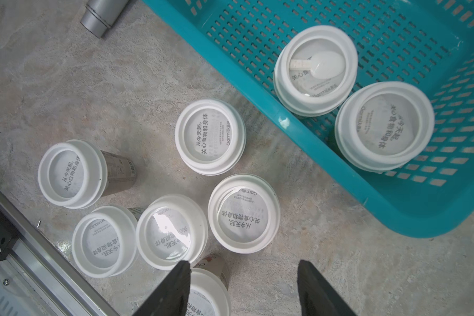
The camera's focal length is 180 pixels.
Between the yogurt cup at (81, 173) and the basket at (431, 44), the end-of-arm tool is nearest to the yogurt cup.
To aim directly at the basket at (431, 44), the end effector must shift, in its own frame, up.
